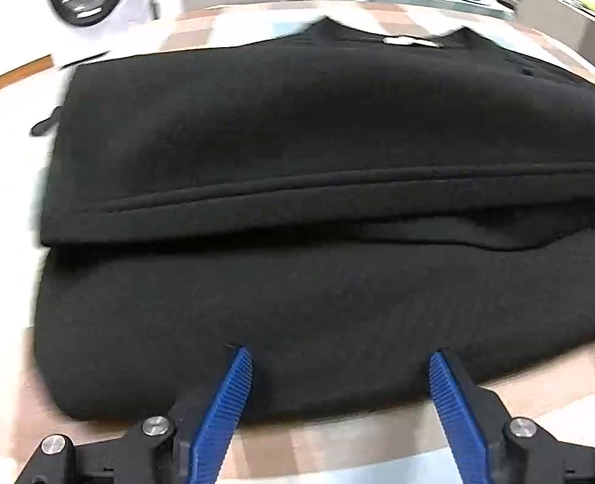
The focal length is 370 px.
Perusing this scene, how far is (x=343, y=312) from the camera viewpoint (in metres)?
0.131

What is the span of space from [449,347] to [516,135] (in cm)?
10.5

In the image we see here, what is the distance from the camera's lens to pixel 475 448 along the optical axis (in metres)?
0.066

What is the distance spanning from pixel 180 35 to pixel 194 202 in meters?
0.352

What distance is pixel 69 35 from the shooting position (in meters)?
1.492

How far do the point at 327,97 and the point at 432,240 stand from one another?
0.242 feet

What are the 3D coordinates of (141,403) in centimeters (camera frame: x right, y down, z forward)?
(-5.7, 5.6, 11.4)

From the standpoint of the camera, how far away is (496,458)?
60mm

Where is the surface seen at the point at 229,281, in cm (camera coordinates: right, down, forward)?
(-2.6, 1.5, 13.8)

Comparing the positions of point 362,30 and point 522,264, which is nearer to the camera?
point 522,264

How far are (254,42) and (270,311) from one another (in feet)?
1.055

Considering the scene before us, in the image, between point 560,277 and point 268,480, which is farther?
point 560,277

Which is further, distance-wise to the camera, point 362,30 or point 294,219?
point 362,30

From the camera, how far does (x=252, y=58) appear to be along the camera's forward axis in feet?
0.481

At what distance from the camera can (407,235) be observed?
0.149 meters

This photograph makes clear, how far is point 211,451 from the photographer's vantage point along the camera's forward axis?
76 millimetres

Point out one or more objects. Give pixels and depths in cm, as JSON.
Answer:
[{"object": "black garment", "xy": [350, 241], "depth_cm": 14.9}]

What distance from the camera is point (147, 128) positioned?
5.82 inches
